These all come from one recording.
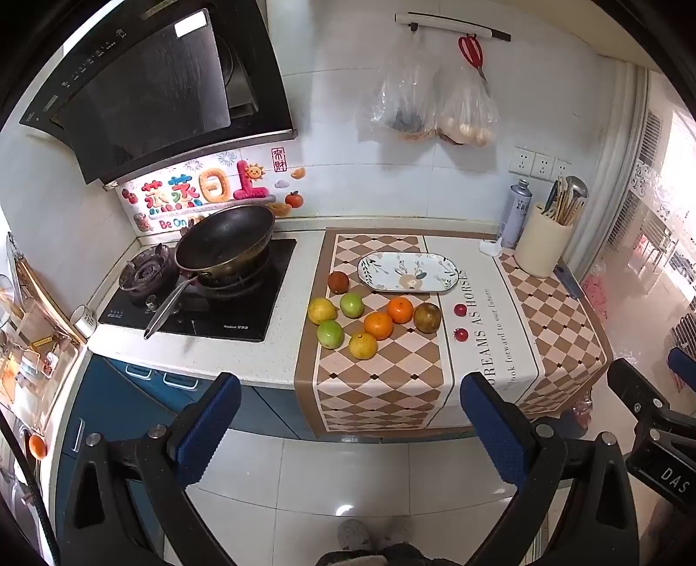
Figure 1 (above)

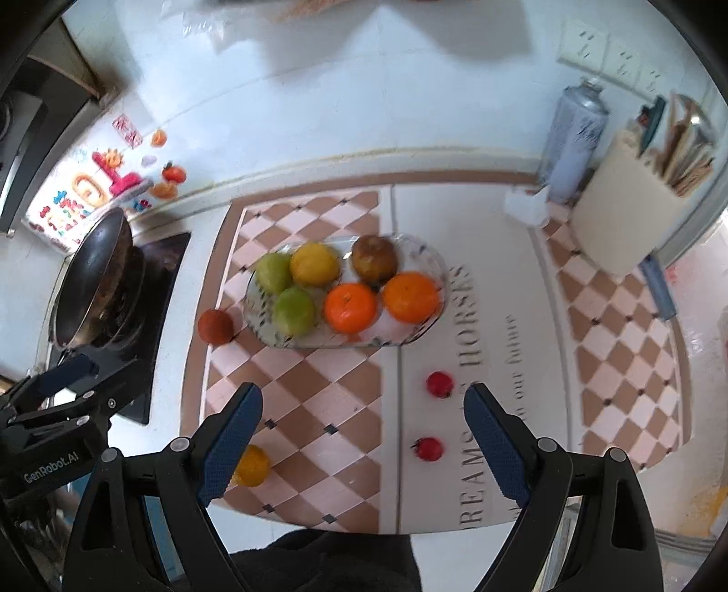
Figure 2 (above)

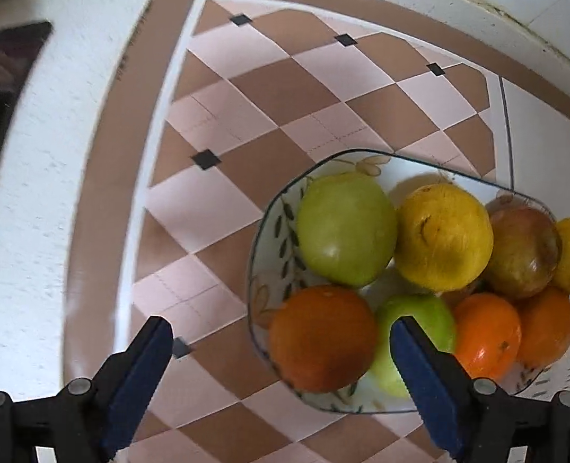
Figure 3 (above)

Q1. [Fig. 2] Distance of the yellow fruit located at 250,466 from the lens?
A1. 27.8 cm

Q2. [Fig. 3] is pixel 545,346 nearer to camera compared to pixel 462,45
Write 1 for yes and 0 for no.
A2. 1

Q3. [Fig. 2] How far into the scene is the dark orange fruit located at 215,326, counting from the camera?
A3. 35.9 cm

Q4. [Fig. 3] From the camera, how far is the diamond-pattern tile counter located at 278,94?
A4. 21.3 cm

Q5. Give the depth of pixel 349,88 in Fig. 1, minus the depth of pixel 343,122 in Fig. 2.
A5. 18.3 cm

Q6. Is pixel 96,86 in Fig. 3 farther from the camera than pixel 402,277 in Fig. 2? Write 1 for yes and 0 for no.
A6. 0

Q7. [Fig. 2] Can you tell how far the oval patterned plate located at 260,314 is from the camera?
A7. 38.6 cm

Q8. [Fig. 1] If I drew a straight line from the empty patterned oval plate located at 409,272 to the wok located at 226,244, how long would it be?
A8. 56.6 cm

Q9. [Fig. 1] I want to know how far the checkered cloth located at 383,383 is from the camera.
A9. 52.5 cm

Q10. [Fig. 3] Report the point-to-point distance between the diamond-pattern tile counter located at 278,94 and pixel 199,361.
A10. 18.6 cm

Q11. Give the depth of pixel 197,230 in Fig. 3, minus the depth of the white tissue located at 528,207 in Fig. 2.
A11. -19.5 cm

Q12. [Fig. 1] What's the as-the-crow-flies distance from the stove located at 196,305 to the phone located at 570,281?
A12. 121.6 cm

